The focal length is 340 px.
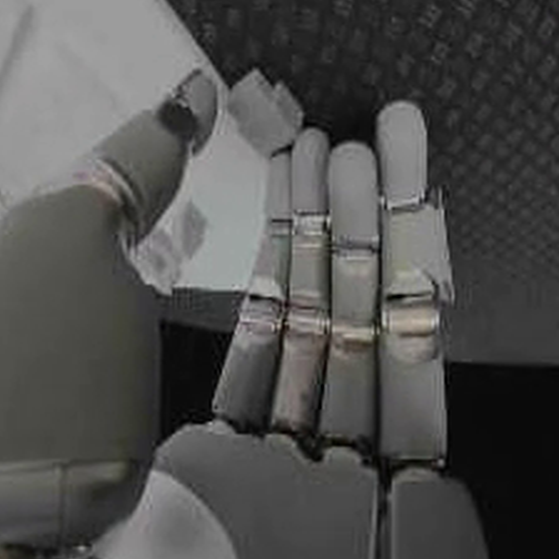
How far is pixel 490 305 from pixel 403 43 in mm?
173

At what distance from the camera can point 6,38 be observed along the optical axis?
0.100 m

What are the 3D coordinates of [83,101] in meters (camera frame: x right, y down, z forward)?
(-0.091, -0.068, 0.130)

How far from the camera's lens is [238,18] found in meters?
0.102

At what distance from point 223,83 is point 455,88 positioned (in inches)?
3.50

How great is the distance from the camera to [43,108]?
138 millimetres

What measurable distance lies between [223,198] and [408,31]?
12.1cm

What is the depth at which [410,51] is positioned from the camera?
100mm

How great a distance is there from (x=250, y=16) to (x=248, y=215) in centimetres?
10.4

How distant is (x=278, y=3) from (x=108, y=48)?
2.90 inches

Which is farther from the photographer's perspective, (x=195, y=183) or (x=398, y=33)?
(x=195, y=183)

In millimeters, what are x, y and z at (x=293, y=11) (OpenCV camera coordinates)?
(8, -70, 97)

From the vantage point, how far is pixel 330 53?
0.353 feet

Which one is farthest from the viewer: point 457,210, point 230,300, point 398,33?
point 230,300

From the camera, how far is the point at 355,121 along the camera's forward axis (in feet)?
0.423

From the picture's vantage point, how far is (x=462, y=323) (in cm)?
24.2

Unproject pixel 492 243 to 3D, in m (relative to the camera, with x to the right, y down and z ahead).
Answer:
(0.115, -0.012, 0.165)

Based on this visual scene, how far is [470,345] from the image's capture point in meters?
0.271

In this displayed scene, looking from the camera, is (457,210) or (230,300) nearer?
(457,210)

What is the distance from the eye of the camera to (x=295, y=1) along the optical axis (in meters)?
0.094

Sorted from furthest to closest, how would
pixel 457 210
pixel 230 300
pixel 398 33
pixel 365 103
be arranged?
pixel 230 300, pixel 457 210, pixel 365 103, pixel 398 33

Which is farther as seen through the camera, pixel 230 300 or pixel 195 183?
pixel 230 300
